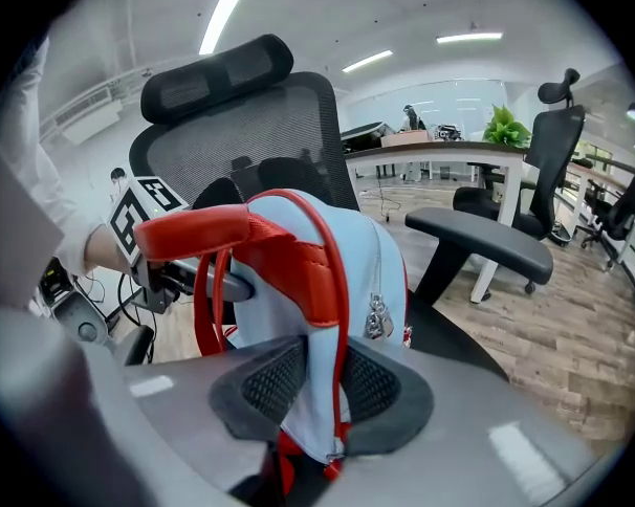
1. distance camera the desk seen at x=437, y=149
429 mm
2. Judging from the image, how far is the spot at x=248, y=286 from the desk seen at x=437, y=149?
707 mm
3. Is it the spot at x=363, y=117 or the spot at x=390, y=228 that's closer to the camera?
the spot at x=390, y=228
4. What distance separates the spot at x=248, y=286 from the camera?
178 mm
